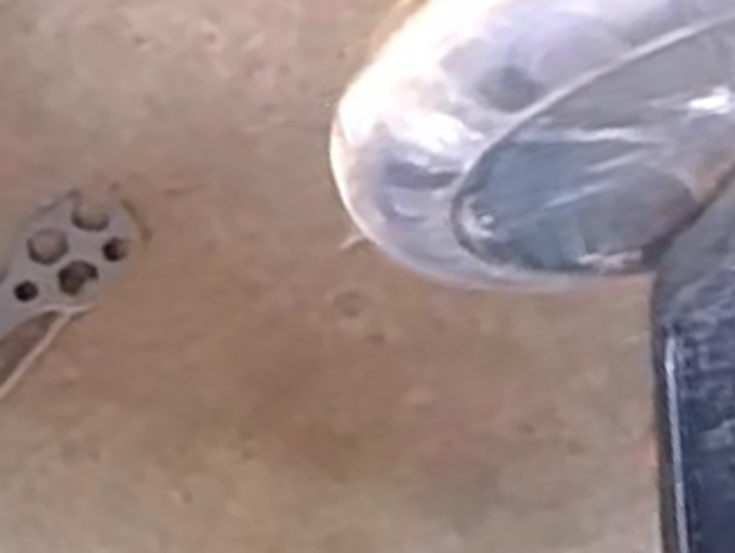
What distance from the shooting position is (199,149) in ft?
2.111

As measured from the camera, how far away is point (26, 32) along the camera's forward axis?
0.659 metres

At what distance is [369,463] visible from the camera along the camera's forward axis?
611 mm

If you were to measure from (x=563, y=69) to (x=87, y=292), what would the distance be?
0.476 metres

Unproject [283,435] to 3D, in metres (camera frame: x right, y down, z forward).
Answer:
(-0.032, 0.060, 0.610)

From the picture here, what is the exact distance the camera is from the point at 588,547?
619 mm

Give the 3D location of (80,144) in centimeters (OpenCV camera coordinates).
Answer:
(-11.5, -5.3, 63.9)

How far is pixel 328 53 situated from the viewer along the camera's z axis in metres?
0.674

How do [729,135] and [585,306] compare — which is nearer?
[729,135]

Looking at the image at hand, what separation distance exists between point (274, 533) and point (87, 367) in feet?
0.310

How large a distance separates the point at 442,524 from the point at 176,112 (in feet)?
0.637

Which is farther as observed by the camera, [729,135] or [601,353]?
[601,353]

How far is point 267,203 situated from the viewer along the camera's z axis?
64.6cm

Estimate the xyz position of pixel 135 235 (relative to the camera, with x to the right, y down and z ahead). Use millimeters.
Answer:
(-91, -16, 627)

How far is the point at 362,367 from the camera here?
0.624 meters

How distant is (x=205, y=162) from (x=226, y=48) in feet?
0.164

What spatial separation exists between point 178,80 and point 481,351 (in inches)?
6.48

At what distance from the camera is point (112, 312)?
24.32 inches

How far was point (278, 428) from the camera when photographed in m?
0.610

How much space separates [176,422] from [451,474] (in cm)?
10.5
